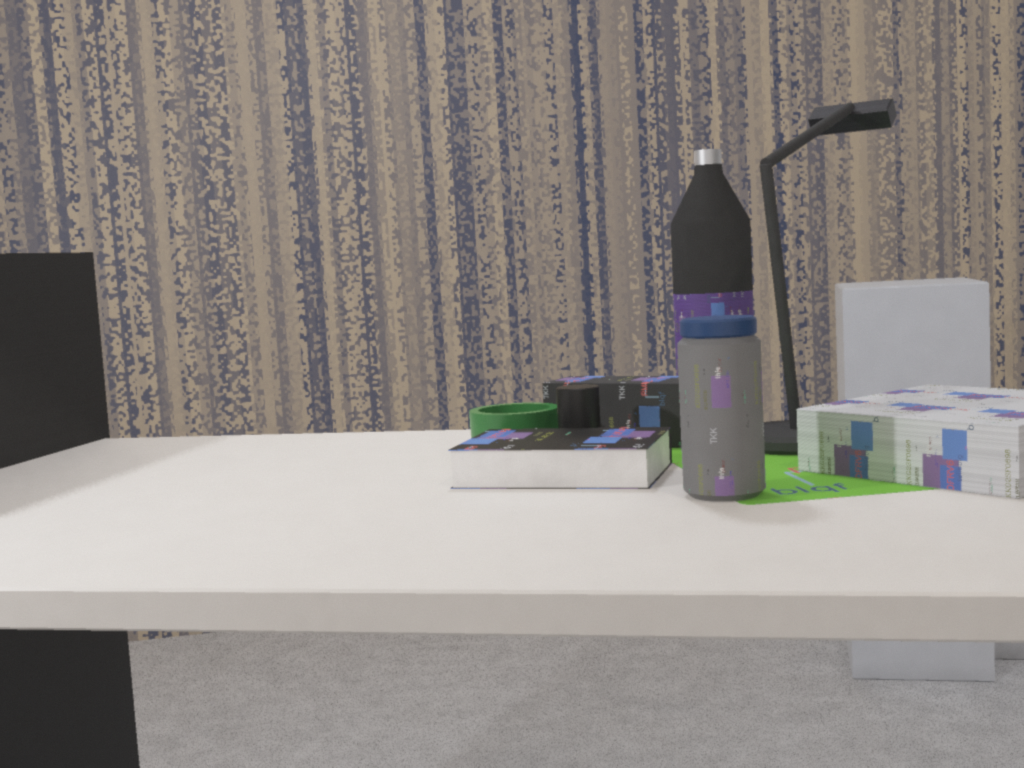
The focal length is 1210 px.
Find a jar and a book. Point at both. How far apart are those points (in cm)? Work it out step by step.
Jar: at (721, 408), depth ≈ 96.4 cm
Book: at (563, 458), depth ≈ 106.8 cm
Gap across the image ≈ 13.0 cm
Depth gap = 106.8 − 96.4 = 10.4 cm
Straight-line distance = √(gap across the image² + depth gap²) = √(13.0² + 10.4²) = 16.6 cm
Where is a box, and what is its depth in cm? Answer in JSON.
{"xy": [921, 438], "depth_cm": 98.8}
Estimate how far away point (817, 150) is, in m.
3.685
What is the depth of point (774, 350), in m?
3.717
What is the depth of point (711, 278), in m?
1.307
